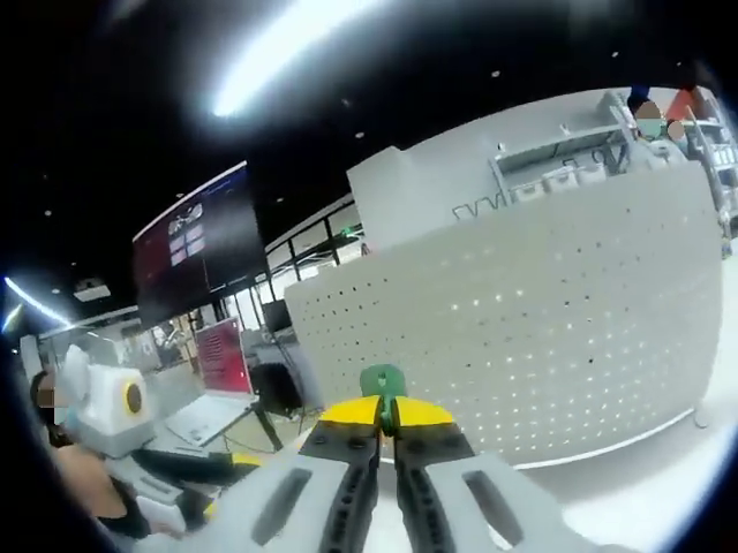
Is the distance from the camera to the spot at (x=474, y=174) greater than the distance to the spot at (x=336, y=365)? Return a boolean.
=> True
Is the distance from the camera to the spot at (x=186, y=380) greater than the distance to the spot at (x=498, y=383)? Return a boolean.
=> True
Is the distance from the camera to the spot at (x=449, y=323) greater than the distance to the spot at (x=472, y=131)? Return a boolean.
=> False
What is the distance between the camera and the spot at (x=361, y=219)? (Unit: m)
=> 3.04
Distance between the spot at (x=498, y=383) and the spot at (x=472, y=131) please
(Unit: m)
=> 2.91
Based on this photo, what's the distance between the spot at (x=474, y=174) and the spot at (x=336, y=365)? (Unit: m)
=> 2.67
